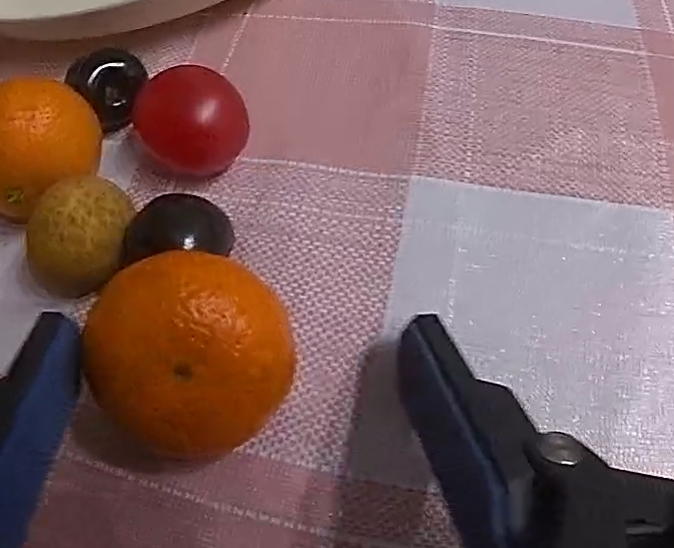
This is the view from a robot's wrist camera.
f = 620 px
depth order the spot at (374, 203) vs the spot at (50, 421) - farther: The spot at (374, 203).
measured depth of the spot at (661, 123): 16 centimeters.
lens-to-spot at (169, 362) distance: 11 centimeters.
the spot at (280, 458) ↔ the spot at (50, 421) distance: 5 centimeters.
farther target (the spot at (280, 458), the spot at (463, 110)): The spot at (463, 110).
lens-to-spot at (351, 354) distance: 14 centimeters.
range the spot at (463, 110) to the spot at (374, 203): 4 centimeters.
